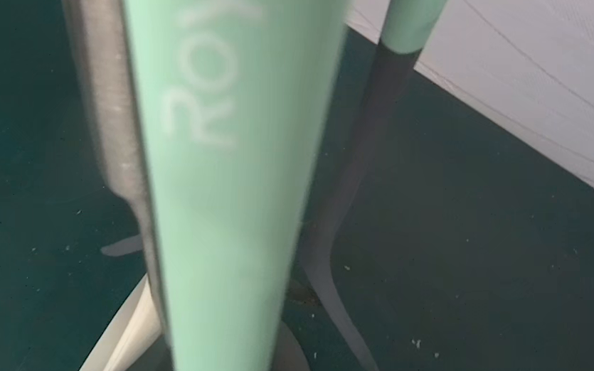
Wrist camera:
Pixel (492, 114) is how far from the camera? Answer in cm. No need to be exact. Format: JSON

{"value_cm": 56}

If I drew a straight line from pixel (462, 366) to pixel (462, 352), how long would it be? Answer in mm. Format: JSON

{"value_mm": 10}

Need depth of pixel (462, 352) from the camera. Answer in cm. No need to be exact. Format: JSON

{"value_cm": 42}

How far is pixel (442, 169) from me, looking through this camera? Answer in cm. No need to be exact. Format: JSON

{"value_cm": 51}

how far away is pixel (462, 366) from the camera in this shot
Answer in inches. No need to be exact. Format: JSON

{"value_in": 16}

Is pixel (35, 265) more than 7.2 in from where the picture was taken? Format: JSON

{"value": true}

